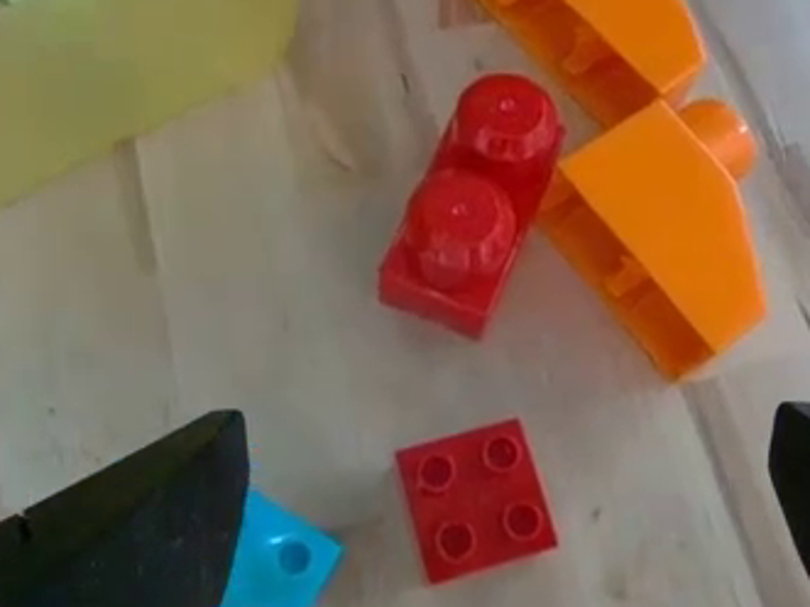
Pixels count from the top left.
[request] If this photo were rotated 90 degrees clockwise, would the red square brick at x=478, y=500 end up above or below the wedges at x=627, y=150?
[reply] above
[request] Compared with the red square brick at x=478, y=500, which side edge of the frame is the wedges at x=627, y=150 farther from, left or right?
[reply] left
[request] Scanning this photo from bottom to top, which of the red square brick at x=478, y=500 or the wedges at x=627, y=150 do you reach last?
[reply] the wedges
